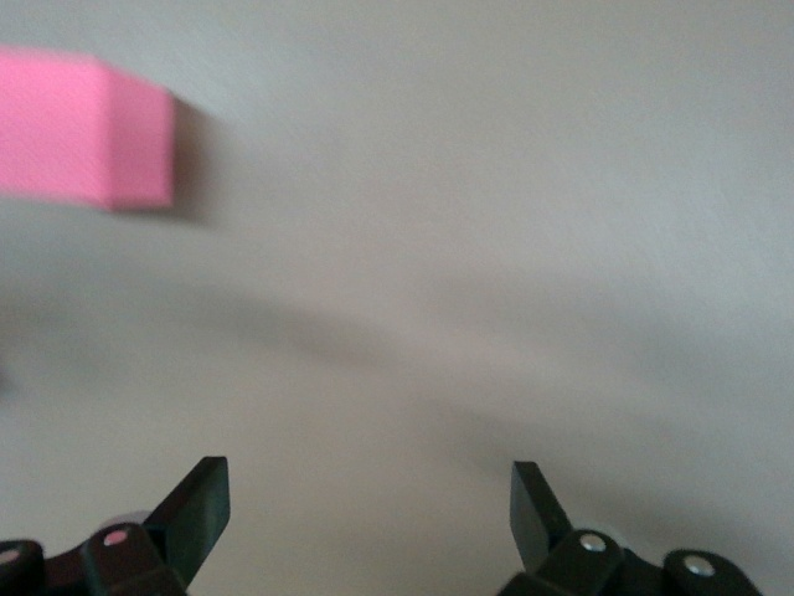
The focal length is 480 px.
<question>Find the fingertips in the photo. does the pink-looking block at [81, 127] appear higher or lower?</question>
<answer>Higher</answer>
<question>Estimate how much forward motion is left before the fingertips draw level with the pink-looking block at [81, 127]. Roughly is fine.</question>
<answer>6 cm</answer>
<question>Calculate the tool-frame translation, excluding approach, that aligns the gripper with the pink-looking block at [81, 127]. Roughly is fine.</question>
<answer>Left by 13 cm / up by 14 cm</answer>
